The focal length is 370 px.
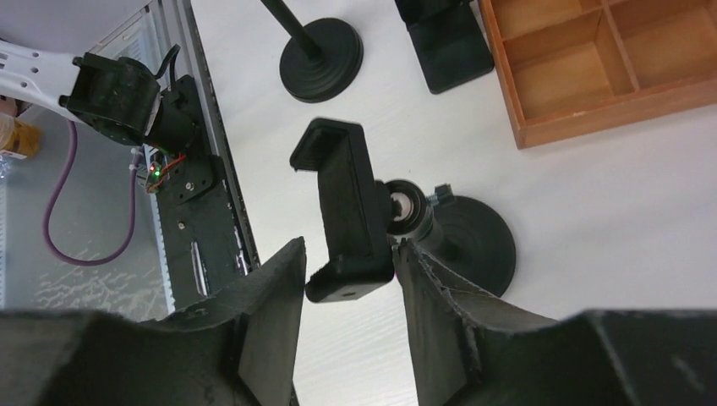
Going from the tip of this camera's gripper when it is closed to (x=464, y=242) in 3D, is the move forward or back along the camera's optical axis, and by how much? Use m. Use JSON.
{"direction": "forward", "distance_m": 0.183}

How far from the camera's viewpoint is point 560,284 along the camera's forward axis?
308 millimetres

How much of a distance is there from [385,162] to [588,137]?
191mm

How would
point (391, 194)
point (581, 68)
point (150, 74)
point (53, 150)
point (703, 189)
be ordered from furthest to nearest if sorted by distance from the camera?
point (53, 150) > point (150, 74) > point (581, 68) > point (703, 189) > point (391, 194)

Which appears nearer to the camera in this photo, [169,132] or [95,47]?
[169,132]

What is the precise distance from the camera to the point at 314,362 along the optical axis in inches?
14.79

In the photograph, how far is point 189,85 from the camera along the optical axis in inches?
21.12

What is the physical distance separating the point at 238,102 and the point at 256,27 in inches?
4.63

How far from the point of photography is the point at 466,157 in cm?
36.5

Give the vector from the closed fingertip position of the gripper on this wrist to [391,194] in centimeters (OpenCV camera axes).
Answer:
(1.8, -2.1, 1.8)

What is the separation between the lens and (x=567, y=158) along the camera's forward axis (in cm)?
32.9

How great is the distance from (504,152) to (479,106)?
56 millimetres

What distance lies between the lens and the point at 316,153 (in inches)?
6.47

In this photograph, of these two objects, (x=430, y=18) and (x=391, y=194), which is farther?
(x=430, y=18)

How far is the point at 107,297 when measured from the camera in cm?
50.6

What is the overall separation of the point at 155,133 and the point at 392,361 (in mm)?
385

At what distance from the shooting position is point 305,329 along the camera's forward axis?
388 mm

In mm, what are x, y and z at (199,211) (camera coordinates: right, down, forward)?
(-207, 10, 478)

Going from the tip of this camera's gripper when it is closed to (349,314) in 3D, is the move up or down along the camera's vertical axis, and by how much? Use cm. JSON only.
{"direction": "down", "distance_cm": 9.5}

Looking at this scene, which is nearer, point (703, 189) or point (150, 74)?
point (703, 189)

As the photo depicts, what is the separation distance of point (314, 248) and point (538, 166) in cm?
24.1

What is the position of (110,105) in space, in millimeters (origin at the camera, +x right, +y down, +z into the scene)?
(-264, -106, 388)

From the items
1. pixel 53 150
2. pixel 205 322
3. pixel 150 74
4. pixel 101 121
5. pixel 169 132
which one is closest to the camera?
pixel 205 322

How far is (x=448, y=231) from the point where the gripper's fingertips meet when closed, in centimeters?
20.8

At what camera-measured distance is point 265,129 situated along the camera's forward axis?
0.473 meters

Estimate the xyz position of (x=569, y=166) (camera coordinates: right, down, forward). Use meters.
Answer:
(0.192, -0.034, 0.327)

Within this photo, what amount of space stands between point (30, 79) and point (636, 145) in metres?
0.583
